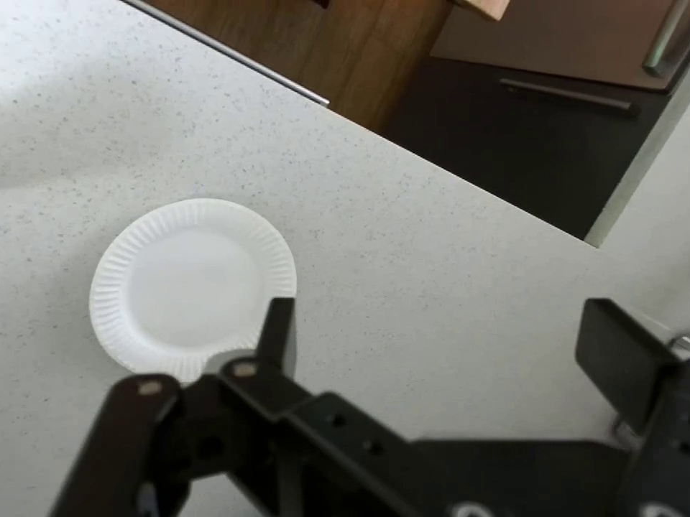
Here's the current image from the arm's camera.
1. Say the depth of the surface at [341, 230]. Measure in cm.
~63.7 centimeters
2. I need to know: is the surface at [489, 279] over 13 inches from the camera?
yep
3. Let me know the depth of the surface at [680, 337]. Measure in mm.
~1051 millimeters
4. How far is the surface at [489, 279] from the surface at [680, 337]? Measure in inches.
~21.4 inches
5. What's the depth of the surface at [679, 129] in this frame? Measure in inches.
~32.2 inches
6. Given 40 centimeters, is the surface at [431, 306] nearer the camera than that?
nope
